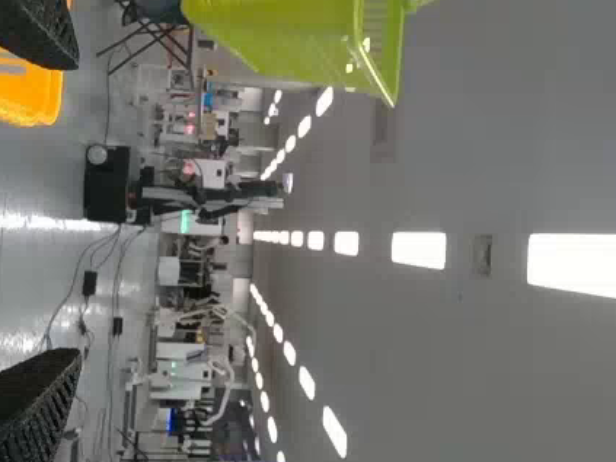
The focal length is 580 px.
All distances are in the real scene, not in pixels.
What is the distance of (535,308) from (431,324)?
143.7 cm

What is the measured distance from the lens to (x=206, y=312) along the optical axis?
9273 millimetres

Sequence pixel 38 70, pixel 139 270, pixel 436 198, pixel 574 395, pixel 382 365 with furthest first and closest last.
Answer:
pixel 139 270 → pixel 382 365 → pixel 436 198 → pixel 574 395 → pixel 38 70

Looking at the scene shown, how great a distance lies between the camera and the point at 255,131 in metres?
8.724

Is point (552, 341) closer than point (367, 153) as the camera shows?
Yes

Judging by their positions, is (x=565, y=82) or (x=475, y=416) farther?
(x=475, y=416)

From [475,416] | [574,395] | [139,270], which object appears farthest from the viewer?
[139,270]

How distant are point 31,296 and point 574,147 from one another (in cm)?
304.8

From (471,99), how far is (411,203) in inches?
50.11

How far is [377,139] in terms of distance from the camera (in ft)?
20.143

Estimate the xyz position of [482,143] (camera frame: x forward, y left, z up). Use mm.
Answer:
(3770, -1153, 580)

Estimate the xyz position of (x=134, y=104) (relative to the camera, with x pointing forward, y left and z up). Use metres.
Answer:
(6.052, 1.845, 1.356)

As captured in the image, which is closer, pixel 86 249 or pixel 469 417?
pixel 469 417

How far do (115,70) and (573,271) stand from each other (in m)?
3.886

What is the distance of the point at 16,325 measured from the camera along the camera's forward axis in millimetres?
3098

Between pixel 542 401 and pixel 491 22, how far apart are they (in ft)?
7.796

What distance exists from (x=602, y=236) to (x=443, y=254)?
1765 millimetres

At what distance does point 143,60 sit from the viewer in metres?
6.160

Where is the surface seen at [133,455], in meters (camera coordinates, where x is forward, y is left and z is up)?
(7.597, 2.286, -2.939)

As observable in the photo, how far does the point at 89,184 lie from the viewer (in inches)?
169.26

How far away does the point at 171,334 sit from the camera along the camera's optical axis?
906.4 centimetres

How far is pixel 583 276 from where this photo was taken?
2644 mm

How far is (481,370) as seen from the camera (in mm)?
3623
